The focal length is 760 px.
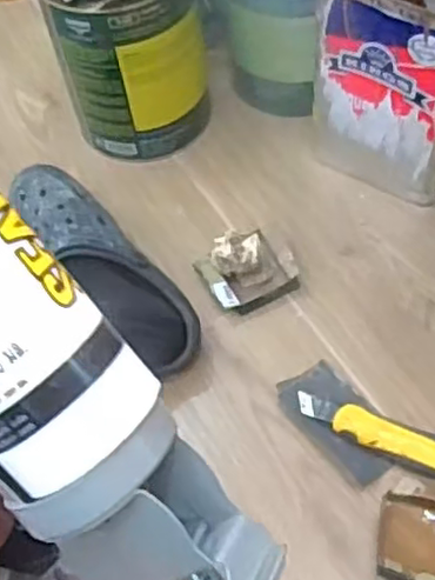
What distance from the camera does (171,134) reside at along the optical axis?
896mm

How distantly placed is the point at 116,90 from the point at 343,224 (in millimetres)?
276

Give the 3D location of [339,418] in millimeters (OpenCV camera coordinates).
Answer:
(108, 114, 667)

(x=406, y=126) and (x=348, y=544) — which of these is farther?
(x=406, y=126)

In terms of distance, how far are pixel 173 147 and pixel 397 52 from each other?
1.006 feet

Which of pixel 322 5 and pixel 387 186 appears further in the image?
pixel 387 186

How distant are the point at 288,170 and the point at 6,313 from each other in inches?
26.93

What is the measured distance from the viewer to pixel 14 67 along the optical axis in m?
0.996

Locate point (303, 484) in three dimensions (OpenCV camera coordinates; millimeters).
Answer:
(76, 171, 663)

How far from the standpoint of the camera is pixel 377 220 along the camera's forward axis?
80.7cm

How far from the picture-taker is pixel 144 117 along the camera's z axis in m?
0.843

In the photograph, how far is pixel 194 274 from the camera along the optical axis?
0.781 m

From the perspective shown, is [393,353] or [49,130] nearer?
[393,353]

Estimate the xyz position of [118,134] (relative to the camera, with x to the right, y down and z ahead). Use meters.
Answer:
(-0.110, -0.173, 0.857)

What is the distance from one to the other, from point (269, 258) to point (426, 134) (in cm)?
19.6

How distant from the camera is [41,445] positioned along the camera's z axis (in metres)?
0.212

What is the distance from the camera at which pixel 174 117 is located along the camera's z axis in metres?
0.867

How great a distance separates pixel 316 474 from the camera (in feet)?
2.180

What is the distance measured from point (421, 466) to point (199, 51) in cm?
50.0

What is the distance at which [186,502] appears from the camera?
238 millimetres

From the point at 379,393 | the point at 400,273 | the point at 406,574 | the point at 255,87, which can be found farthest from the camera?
the point at 255,87

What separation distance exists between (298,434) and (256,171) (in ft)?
1.034

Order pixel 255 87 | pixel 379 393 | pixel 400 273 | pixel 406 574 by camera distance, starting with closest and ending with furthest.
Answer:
pixel 406 574, pixel 379 393, pixel 400 273, pixel 255 87
